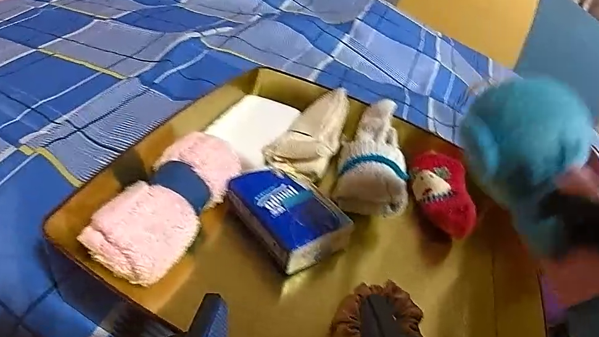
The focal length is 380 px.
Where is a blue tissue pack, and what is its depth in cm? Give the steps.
Pixel: (289, 218)
Edge pixels: (254, 170), (326, 257)
Apparent span = √((326 - 254)² + (257 - 170)²) = 113 px
Physical span ≈ 7.5 cm
Distance from the camera = focal length · physical span / apparent span = 380 · 7.5 / 113 = 25.2 cm
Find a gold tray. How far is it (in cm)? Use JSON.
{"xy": [430, 282], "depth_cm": 26.0}
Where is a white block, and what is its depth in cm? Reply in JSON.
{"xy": [251, 125], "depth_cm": 31.7}
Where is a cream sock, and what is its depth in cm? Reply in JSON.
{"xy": [310, 134], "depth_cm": 31.5}
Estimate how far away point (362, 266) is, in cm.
25.5
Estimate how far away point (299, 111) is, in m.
0.35
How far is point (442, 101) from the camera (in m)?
0.61
